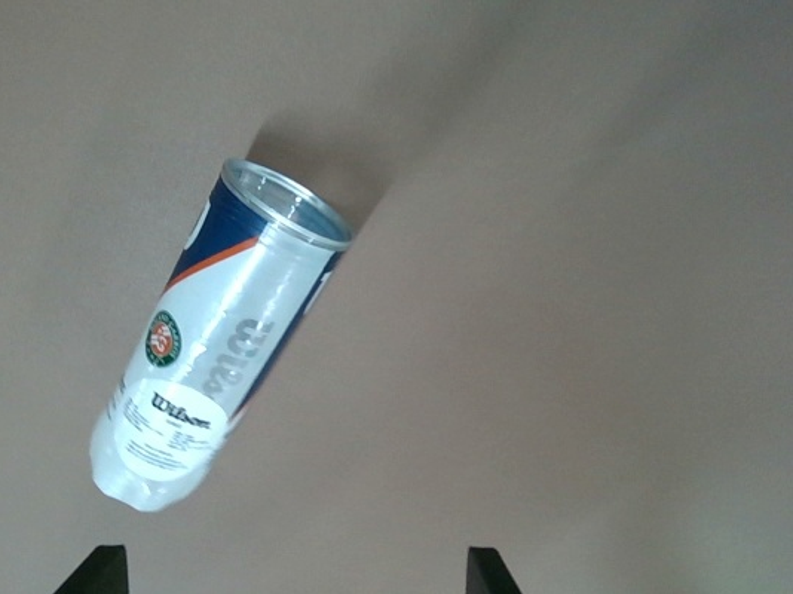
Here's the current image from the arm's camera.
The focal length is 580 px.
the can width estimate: 6.7cm
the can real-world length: 21.5cm
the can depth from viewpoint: 26.7cm
